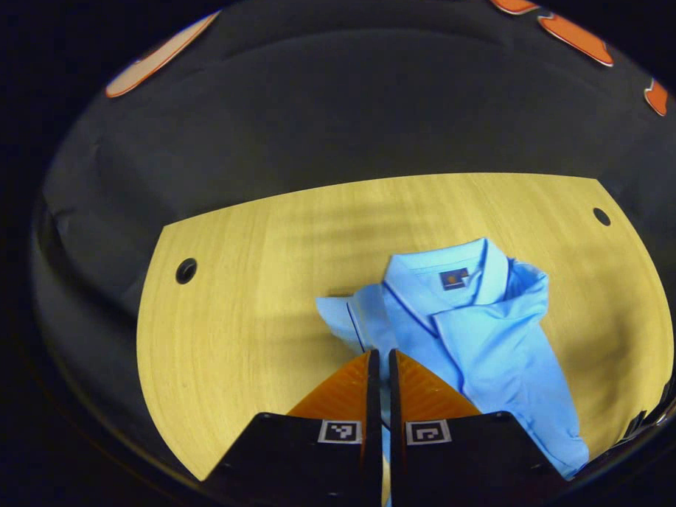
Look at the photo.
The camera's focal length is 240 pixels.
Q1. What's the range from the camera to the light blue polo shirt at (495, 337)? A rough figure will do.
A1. Close to 19 centimeters.

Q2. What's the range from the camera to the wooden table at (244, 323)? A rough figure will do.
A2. Close to 30 centimeters.

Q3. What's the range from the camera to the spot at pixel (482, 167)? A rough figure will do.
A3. Close to 35 centimeters.

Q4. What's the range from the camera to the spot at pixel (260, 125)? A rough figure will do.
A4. Close to 27 centimeters.

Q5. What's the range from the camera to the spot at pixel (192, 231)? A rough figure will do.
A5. Close to 44 centimeters.

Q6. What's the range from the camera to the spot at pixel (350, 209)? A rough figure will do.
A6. Close to 38 centimeters.

